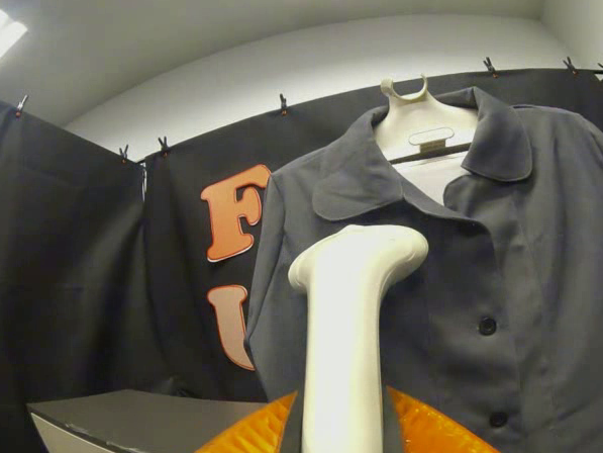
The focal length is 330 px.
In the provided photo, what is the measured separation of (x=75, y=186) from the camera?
1.02 metres

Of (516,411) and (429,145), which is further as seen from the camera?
(429,145)

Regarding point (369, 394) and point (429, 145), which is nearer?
point (369, 394)

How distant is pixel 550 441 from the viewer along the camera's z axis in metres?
0.15

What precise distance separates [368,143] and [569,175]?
213 millimetres

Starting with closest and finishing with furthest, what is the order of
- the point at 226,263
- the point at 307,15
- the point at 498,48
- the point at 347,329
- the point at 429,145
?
the point at 347,329 < the point at 429,145 < the point at 226,263 < the point at 498,48 < the point at 307,15

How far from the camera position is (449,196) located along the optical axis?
28.0 cm

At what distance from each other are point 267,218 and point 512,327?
0.27 metres

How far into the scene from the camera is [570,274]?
212 millimetres

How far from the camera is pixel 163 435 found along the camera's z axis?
37.6cm

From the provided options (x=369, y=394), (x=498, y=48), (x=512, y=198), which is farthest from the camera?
(x=498, y=48)

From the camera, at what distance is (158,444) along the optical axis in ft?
1.11

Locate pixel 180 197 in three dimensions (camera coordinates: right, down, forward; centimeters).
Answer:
(-49.9, -14.2, 129.7)

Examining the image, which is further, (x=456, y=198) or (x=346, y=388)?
(x=456, y=198)

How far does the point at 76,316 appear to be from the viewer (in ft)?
2.81

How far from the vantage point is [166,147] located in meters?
1.45

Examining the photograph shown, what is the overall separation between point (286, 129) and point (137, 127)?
1670 mm

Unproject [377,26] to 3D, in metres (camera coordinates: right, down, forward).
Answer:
(0.481, -1.671, 1.927)

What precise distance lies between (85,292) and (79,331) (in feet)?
0.51

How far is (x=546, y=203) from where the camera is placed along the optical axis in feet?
0.80

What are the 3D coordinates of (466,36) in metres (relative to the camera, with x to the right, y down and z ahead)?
(1.057, -1.541, 1.706)

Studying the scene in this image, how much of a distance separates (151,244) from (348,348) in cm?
133.0

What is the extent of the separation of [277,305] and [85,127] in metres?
3.34
